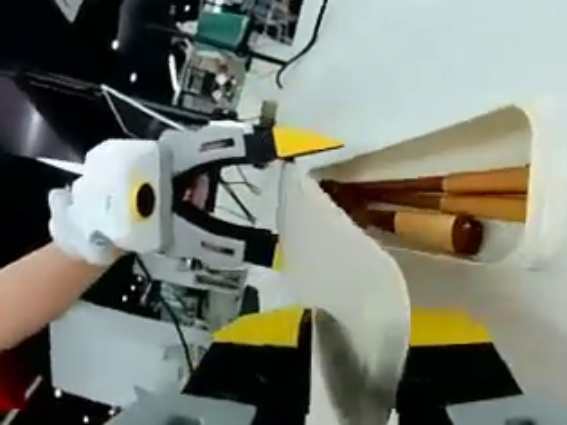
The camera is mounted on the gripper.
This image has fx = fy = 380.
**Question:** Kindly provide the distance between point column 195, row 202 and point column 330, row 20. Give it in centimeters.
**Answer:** 32.8

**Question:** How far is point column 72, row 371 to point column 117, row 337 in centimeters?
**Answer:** 86.2

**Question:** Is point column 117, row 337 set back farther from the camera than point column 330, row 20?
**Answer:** yes

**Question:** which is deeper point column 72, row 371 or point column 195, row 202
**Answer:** point column 72, row 371

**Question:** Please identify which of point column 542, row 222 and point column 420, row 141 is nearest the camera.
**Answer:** point column 542, row 222

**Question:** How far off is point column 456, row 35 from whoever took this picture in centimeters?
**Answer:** 17.5

